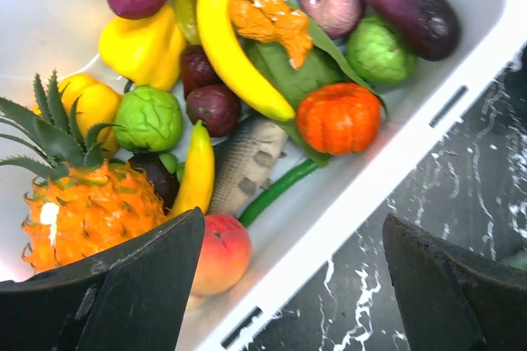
Grasp planning: width of the pumpkin @ (339, 110)? Use m. -> 0.076 m
What's the depth to the yellow banana @ (242, 77)? Use m. -> 0.287 m
I want to know how far the pumpkin @ (339, 110) is from the camera. Use m. -> 0.267 m
